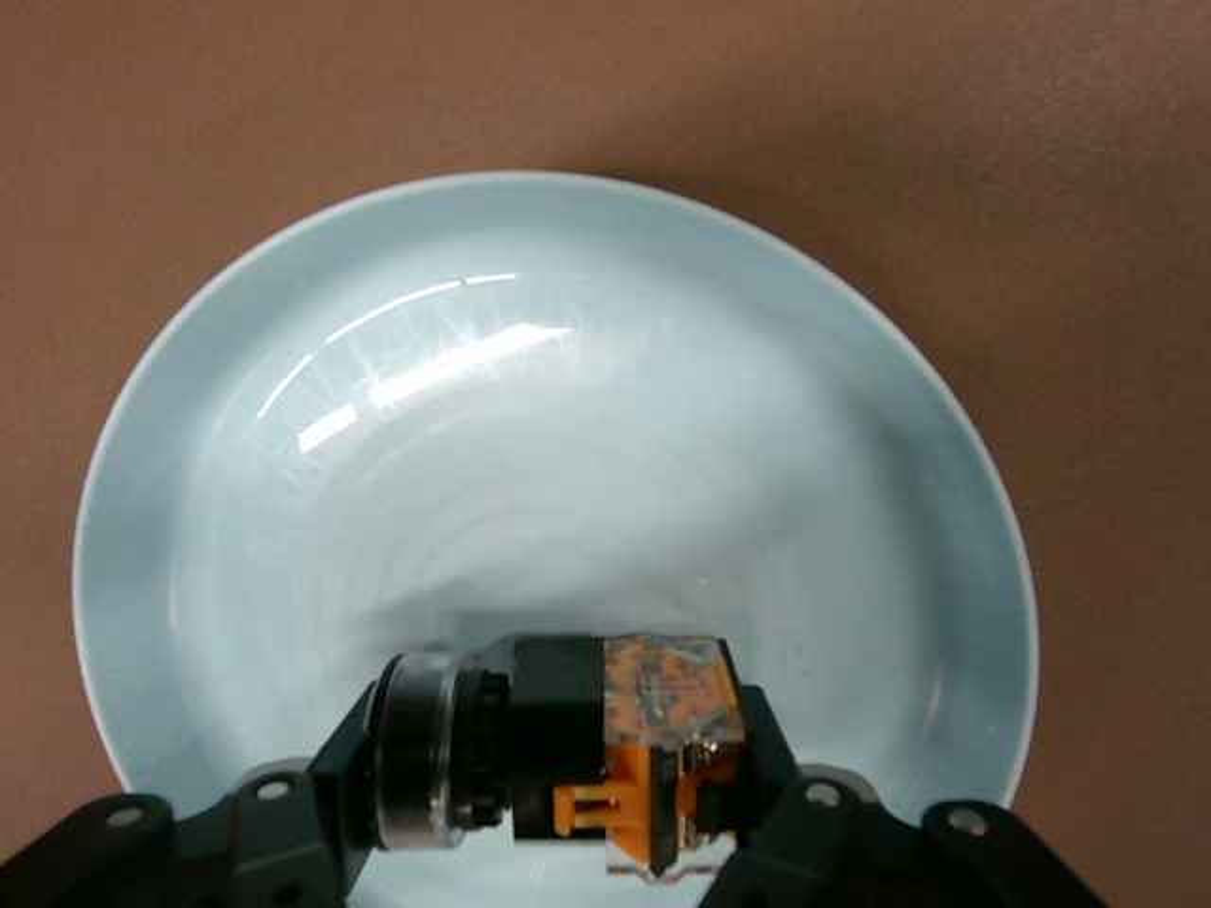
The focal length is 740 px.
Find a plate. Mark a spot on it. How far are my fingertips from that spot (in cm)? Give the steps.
Where the fingertips would meet: pixel (565, 739), depth ≈ 16.4 cm
Plate: pixel (481, 407), depth ≈ 14.2 cm
Forward = object depth − fingertip depth = 14.2 − 16.4 = -2.2 cm
Right of the fingertips ≈ -1.5 cm
Down from the fingertips ≈ -7.3 cm
Total distance = √(forward² + right² + down²) = √((-2.2)² + (-1.5)² + (-7.3)²) = 7.8 cm
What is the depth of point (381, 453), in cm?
14.6
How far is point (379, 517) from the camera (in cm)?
14.9
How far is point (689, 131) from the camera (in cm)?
13.2
